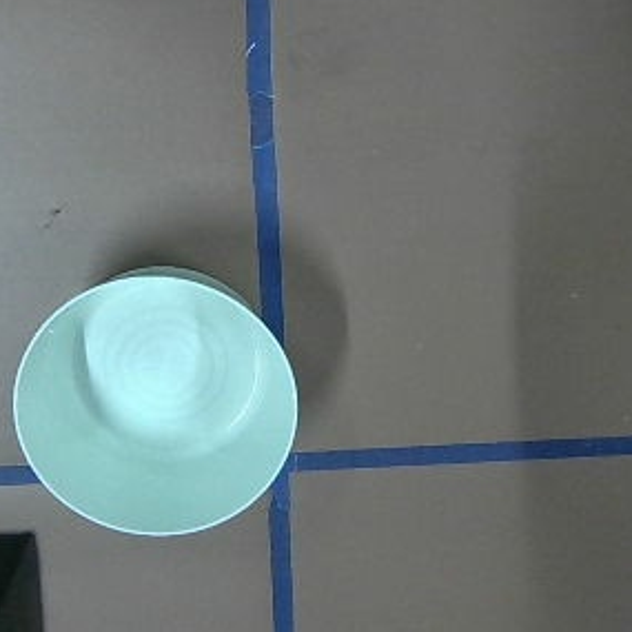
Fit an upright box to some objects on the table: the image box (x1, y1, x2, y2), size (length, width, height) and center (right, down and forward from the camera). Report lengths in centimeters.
light green cup: [13, 268, 297, 537], [11.8, 10.4, 3.9], [-6.9, 3.6, 46.2] cm

